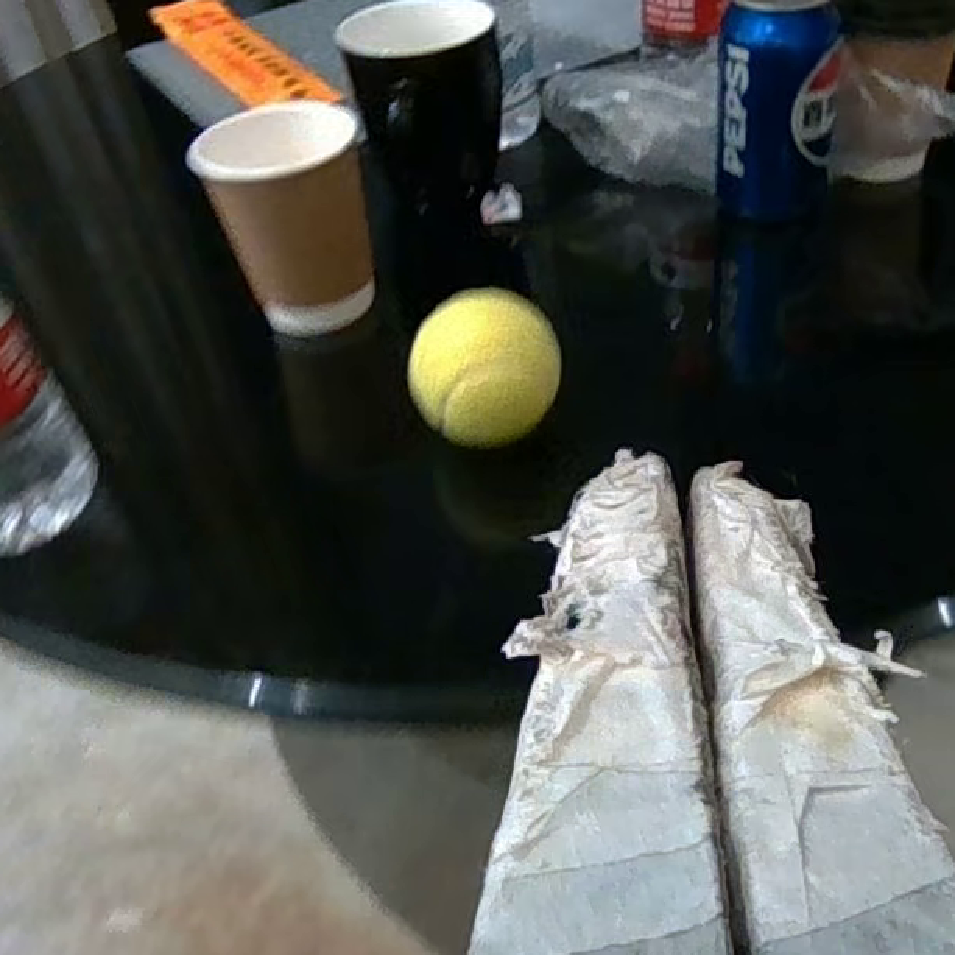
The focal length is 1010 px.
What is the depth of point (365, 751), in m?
0.846
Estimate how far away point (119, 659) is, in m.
0.378
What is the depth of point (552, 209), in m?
0.597
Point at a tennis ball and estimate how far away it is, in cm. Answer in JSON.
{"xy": [488, 352], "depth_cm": 40.9}
